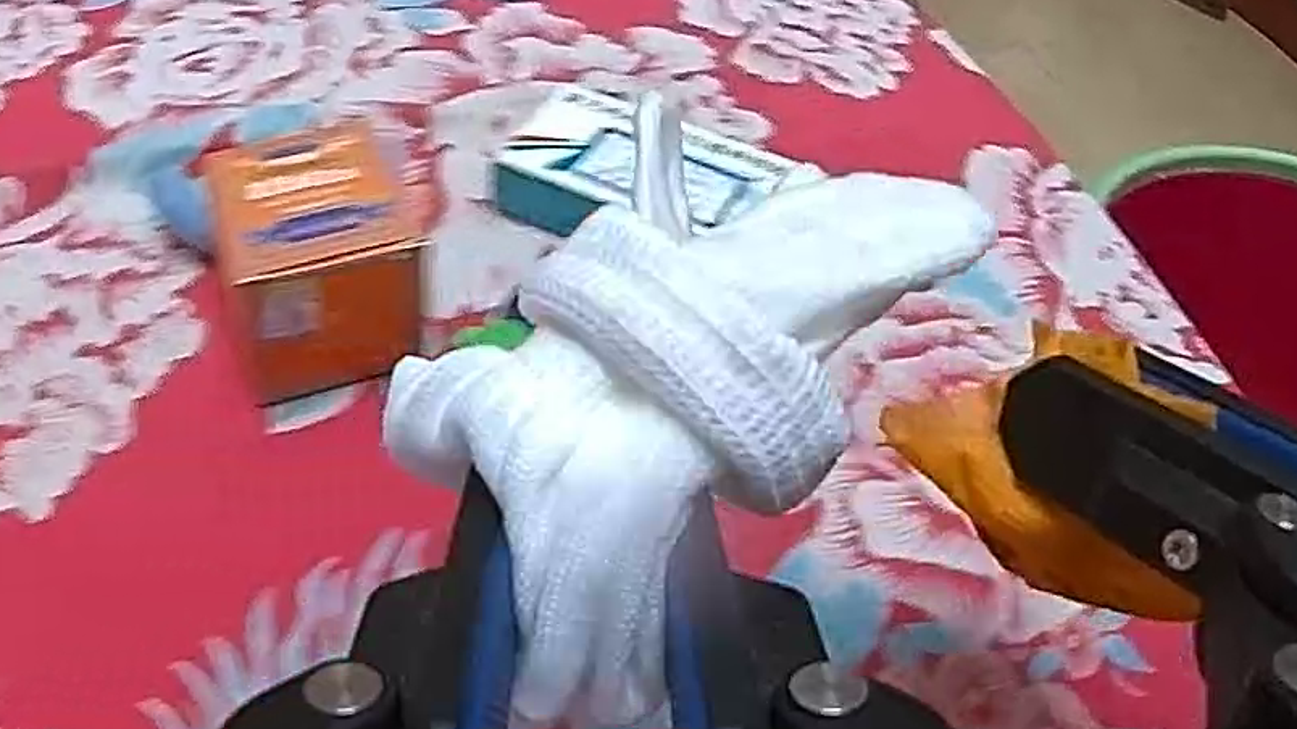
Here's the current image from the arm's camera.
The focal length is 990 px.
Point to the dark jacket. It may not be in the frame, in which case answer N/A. N/A
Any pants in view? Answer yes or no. No.
